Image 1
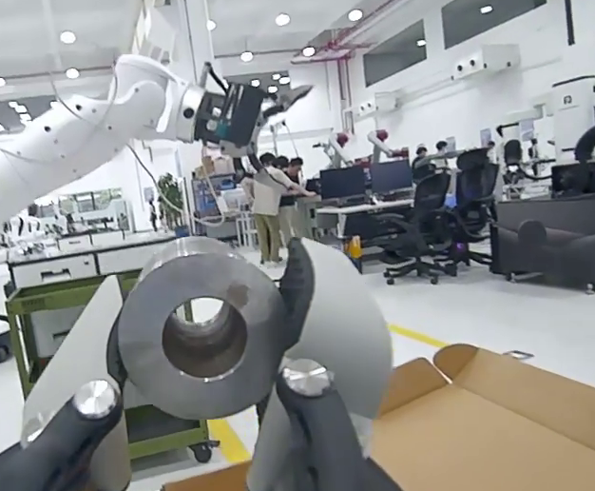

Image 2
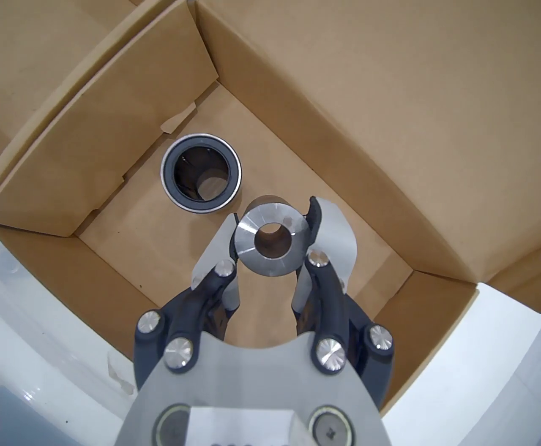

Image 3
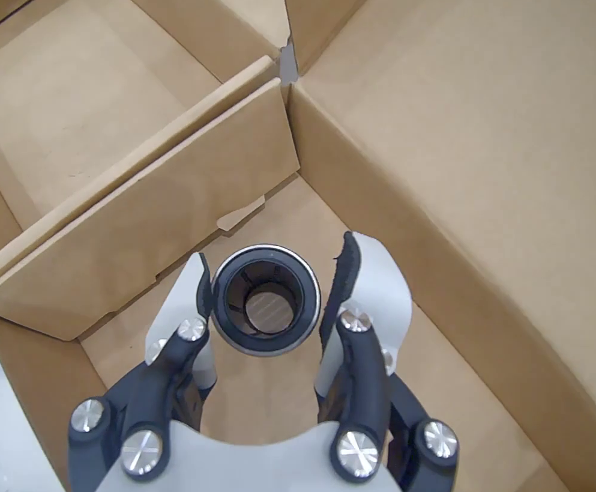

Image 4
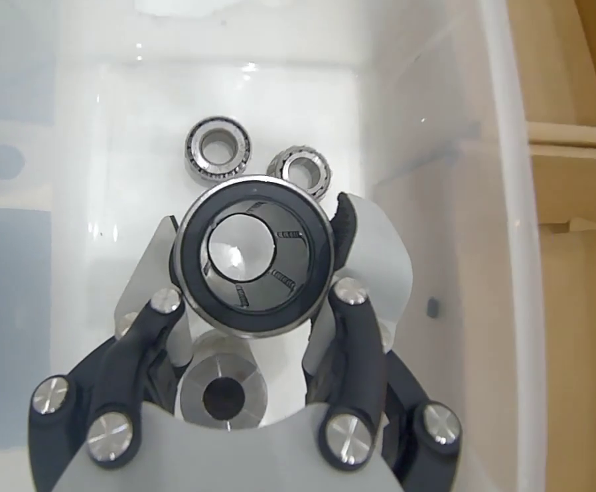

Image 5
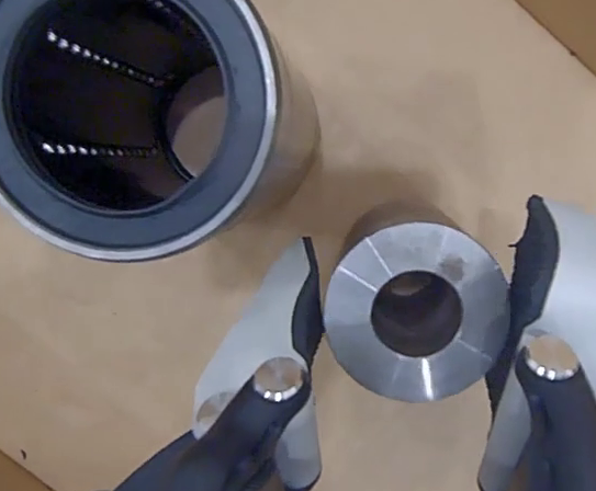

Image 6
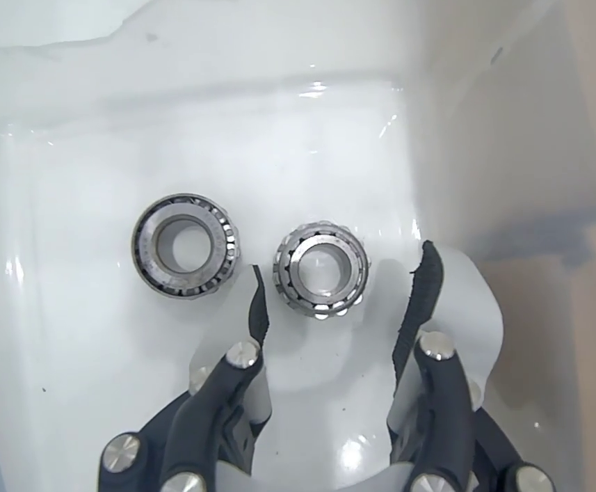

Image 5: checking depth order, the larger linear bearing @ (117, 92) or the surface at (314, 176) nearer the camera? The larger linear bearing @ (117, 92)
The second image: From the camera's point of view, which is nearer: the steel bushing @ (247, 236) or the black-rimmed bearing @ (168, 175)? The steel bushing
